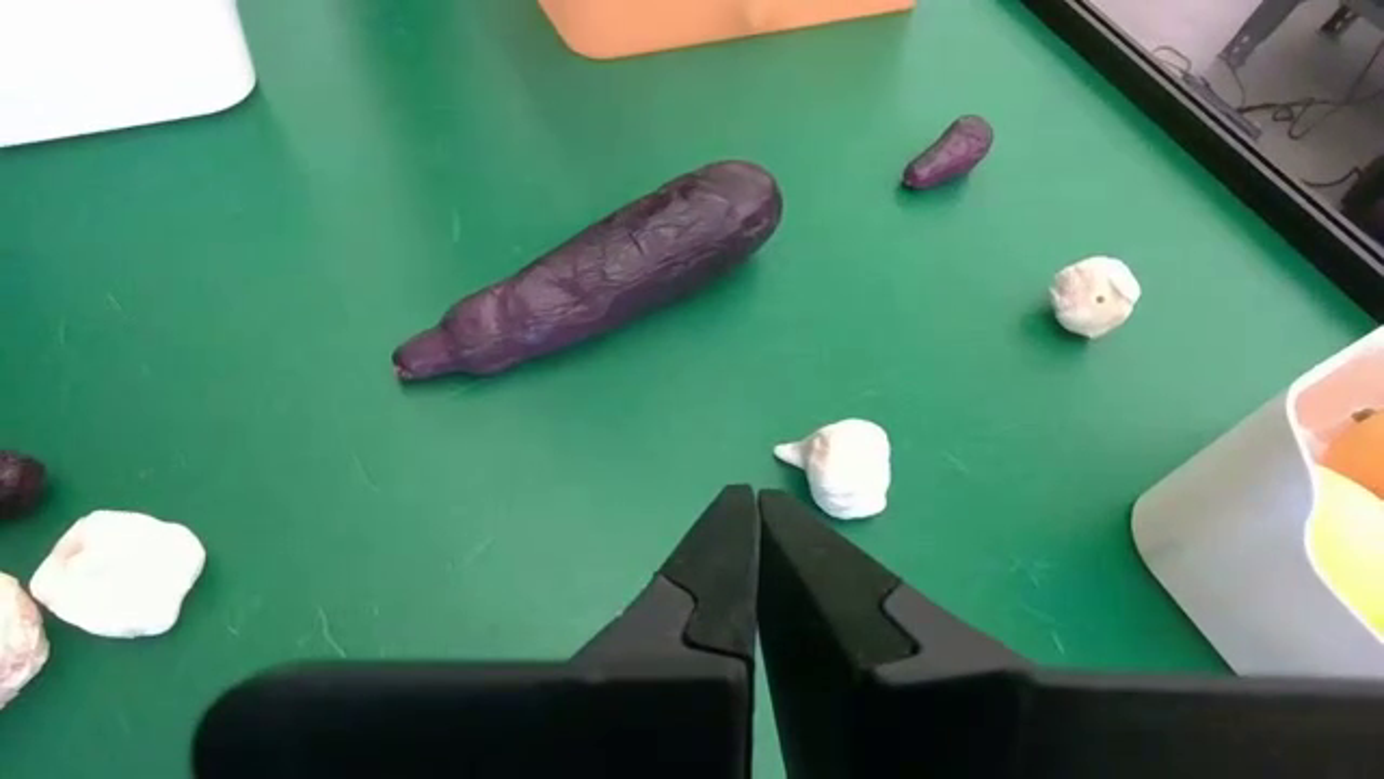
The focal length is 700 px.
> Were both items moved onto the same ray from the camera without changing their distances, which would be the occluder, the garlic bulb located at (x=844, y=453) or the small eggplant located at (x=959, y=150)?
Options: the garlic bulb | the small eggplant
the garlic bulb
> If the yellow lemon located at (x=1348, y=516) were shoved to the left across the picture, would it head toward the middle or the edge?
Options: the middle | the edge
the middle
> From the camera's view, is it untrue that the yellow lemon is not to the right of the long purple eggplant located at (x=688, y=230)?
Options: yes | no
yes
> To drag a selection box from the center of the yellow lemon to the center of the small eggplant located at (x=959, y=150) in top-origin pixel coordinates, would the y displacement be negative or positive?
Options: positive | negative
negative
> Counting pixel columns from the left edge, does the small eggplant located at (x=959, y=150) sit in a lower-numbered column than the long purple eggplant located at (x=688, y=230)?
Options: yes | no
no
